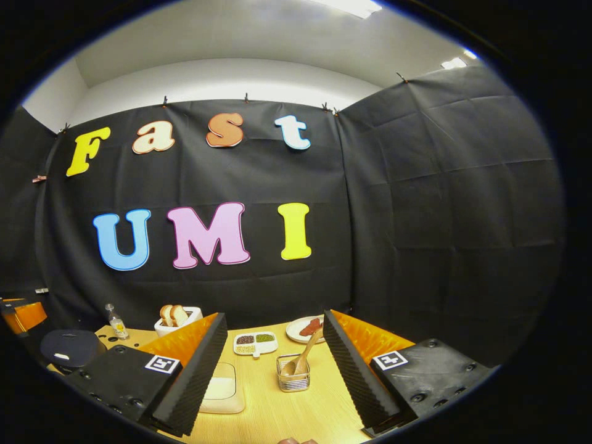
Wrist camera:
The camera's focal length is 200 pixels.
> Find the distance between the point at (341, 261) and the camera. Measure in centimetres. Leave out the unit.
109.0
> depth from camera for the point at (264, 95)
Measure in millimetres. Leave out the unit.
1128
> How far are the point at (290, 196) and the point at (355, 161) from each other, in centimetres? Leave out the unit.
53.3
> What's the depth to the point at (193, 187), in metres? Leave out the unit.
0.819
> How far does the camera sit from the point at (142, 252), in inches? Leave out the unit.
26.9
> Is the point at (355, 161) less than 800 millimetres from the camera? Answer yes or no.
no
